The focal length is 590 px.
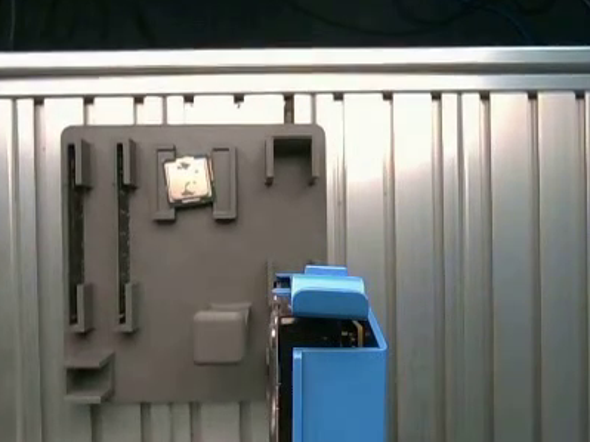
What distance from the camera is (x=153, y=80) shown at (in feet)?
1.553

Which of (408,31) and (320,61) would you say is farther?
(408,31)

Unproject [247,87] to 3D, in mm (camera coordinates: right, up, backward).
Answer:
(-38, 106, -476)

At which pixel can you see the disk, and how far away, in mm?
[190,181], 450 mm

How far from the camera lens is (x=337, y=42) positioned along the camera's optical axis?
1.346 metres

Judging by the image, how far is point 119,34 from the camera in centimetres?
131.9

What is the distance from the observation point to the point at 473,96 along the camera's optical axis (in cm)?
48.4

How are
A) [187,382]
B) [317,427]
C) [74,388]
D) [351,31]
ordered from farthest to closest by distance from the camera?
[351,31]
[187,382]
[74,388]
[317,427]

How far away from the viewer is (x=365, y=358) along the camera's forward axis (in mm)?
125

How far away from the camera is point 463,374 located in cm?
47.0

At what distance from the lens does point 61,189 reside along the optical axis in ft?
1.525

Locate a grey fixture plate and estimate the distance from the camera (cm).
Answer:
(192,255), 45.9 cm

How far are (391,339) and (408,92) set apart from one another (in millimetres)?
201

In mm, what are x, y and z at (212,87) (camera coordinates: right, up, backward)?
(-66, 106, -475)

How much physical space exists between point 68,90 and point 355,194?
0.243 meters

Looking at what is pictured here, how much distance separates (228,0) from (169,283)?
103.1 cm

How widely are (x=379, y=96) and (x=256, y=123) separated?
0.102m

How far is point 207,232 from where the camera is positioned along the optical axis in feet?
1.510

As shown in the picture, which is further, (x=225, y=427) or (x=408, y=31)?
(x=408, y=31)
